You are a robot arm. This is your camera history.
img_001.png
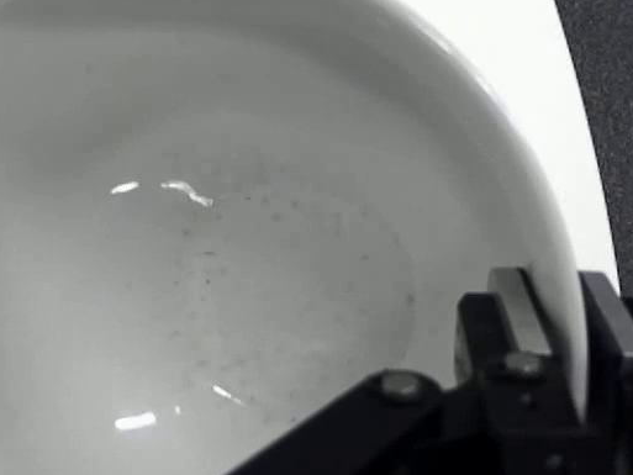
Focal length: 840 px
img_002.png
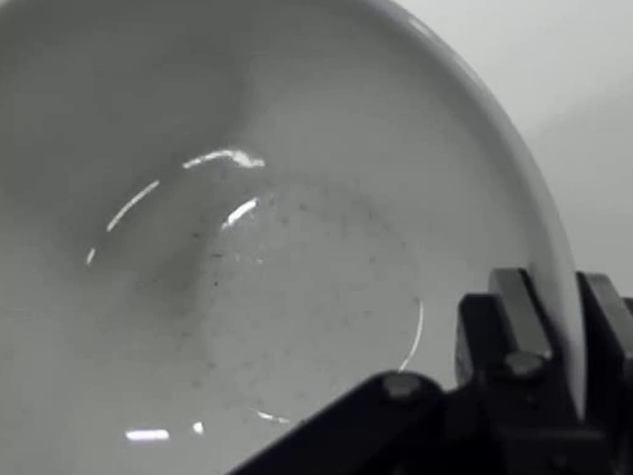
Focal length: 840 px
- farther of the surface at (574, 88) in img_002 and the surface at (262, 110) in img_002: The surface at (574, 88) in img_002
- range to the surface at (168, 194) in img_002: 9 inches
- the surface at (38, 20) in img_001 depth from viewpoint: 7 inches
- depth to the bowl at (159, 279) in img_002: 9 inches
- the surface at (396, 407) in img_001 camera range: 5 inches
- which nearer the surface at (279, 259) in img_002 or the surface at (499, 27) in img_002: The surface at (279, 259) in img_002
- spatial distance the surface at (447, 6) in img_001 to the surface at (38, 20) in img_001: 9 inches
